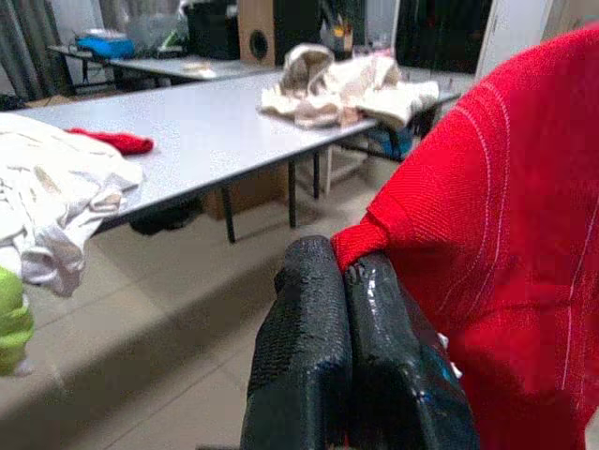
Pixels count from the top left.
In the actual world, pixel (x=491, y=91) is how far from pixel (x=83, y=190) (millimeters)? Format: JSON
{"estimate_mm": 466}
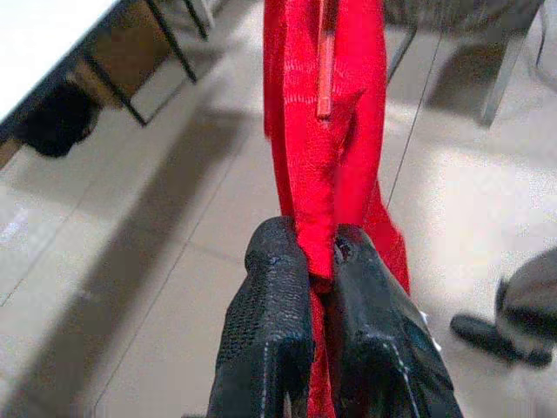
In the actual world, pixel (x=485, y=117) is how far from pixel (x=473, y=172) (millimeters)? Format: JSON
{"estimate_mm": 200}
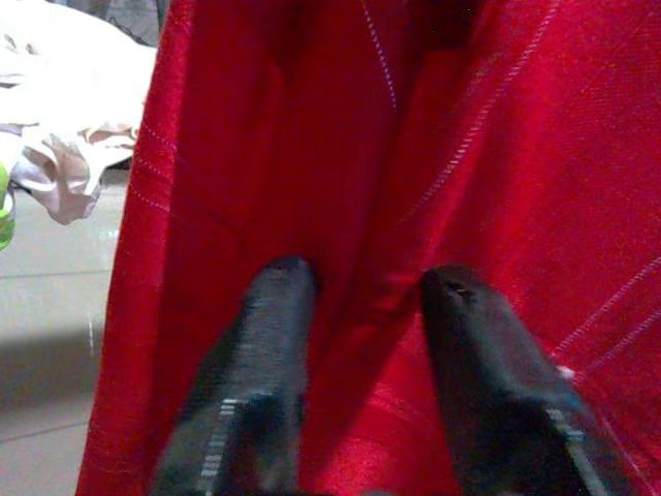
In the actual world, pixel (x=622, y=434) is how far from pixel (x=163, y=268) (millimeters)? Format: JSON
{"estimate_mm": 115}
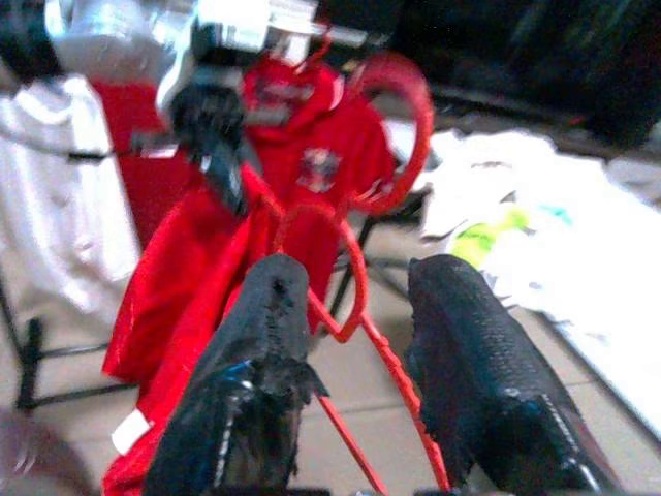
In the actual world, pixel (x=246, y=199) is how far from pixel (x=122, y=199) (millimeters)? Format: JSON
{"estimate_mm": 524}
